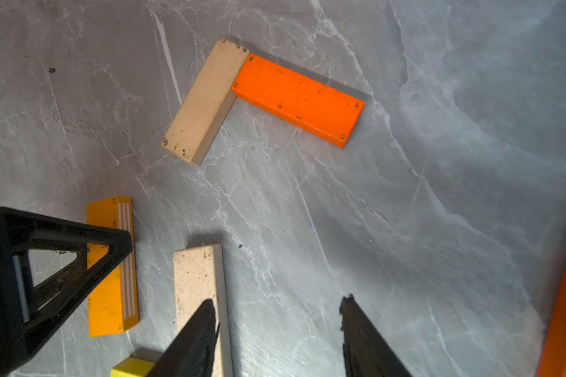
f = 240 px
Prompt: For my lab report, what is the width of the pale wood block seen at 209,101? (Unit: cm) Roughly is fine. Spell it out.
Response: three centimetres

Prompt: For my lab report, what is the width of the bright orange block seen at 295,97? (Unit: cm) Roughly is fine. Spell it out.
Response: three centimetres

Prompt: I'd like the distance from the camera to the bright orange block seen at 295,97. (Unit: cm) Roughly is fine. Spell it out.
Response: sixteen centimetres

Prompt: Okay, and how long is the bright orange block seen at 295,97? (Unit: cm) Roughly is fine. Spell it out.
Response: nine centimetres

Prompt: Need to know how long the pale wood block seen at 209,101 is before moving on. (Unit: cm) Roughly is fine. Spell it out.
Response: nine centimetres

